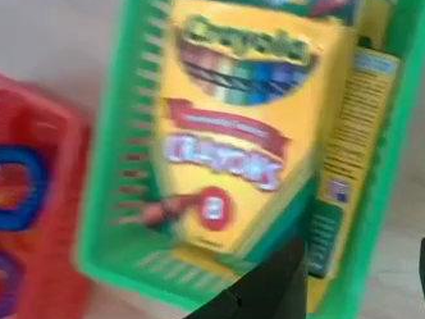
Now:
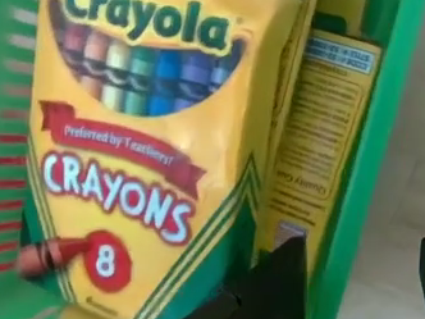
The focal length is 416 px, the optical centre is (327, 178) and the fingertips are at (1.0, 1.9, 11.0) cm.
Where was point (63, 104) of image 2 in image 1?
[182, 100]
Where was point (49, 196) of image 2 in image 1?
[169, 165]
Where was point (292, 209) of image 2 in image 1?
[339, 169]
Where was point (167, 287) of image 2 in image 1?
[262, 223]
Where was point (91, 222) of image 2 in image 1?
[202, 181]
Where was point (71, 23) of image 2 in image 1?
[189, 45]
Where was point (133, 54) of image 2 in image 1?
[238, 65]
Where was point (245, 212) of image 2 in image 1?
[316, 170]
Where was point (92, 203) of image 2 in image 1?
[204, 167]
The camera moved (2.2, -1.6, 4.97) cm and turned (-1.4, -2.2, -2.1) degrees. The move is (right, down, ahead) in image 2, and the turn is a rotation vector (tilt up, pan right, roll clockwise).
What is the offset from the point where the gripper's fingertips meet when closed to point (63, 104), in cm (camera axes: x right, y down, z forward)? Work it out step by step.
Match in image 1: (182, 100)
Lens distortion: small
Corrected for the turn = (182, 100) rotated by (1.4, 2.2, 2.1) degrees = (202, 86)
Disparity in x = 202 - 63 = 139 px
Pixels from centre = 202 - 327 = -125 px
Depth = (focal length · move right - pixels from centre · move ahead) / disparity = (416 · 2.2 - (-125) · 4.97) / 139 = (915.2 - (-621.25)) / 139 = 1536.45 / 139 = 11.1 cm
Right of the camera = (x - centre x) · depth / focal length = (63 - 327) · 11.1 / 416 = -7.0 cm
Down from the camera = (y - centre y) · depth / focal length = (104 - 178) · 11.1 / 416 = -2.0 cm
From the fingertips = (right, down, depth) - fingertips = (-7.0, -2.0, 11.1) - (1.0, 1.9, 11.0) = (-8.0, -3.9, 0.1) cm
Between the fingers? no
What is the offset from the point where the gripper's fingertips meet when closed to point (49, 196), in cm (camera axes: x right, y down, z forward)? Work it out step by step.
Match in image 1: (169, 165)
Lens distortion: small
Corrected for the turn = (169, 165) rotated by (1.4, 2.2, 2.1) degrees = (188, 150)
Disparity in x = 188 - 49 = 139 px
Pixels from centre = 188 - 327 = -139 px
Depth = (focal length · move right - pixels from centre · move ahead) / disparity = (416 · 2.2 - (-139) · 4.97) / 139 = (915.2 - (-690.83)) / 139 = 1606.03 / 139 = 11.6 cm
Right of the camera = (x - centre x) · depth / focal length = (49 - 327) · 11.6 / 416 = -7.8 cm
Down from the camera = (y - centre y) · depth / focal length = (196 - 178) · 11.6 / 416 = 0.5 cm
From the fingertips = (right, down, depth) - fingertips = (-7.8, 0.5, 11.6) - (1.0, 1.9, 11.0) = (-8.8, -1.4, 0.6) cm
Between the fingers? no
